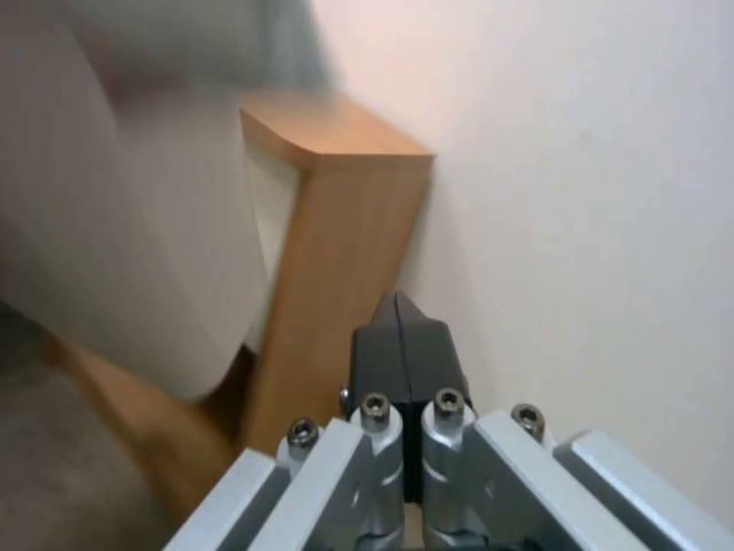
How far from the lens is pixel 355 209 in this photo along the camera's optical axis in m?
0.41

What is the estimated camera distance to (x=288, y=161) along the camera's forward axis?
0.30 meters

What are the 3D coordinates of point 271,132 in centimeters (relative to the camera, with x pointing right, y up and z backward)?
(-7.7, 8.6, -29.6)

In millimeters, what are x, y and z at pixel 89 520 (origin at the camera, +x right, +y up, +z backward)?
(-361, -238, -478)

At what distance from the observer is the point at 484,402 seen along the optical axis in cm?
59.9

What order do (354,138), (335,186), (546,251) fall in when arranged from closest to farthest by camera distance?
(335,186) < (354,138) < (546,251)

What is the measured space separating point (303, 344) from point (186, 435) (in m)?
0.23

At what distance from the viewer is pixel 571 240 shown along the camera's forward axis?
1.641ft

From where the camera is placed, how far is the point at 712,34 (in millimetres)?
402

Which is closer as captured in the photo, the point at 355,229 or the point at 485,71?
the point at 355,229

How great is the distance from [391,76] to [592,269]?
36.4 centimetres

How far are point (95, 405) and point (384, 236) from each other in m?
0.49

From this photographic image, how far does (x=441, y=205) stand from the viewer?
0.58 m

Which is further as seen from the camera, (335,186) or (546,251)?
(546,251)

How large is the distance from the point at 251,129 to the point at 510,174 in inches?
14.65

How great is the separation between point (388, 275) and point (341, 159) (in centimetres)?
28.0

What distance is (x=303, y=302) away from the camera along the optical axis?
1.290 feet

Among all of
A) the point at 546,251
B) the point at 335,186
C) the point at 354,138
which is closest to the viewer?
the point at 335,186

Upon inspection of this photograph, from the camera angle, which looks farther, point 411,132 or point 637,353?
point 411,132

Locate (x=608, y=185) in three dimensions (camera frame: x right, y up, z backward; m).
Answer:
(0.308, 0.087, -0.469)

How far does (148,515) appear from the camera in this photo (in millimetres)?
506

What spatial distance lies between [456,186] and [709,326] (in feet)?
1.10

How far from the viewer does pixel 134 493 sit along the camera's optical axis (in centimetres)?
51.6
